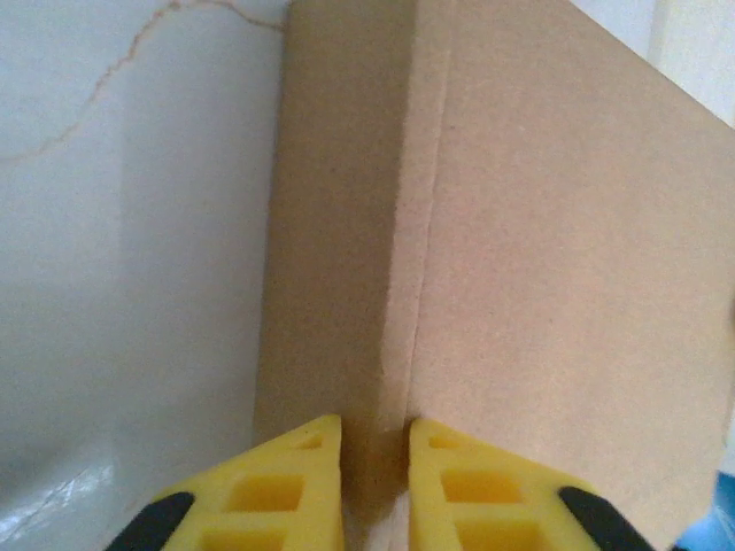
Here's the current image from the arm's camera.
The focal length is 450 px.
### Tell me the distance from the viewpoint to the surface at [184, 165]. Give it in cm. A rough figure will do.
Roughly 9 cm.

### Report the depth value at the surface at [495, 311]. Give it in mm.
Roughly 108 mm.

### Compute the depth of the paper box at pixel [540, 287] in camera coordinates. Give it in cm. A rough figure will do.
Roughly 12 cm.

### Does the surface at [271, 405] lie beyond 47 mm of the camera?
Yes.

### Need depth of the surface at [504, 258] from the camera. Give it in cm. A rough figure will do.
Roughly 11 cm.

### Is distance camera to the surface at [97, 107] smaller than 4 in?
Yes.

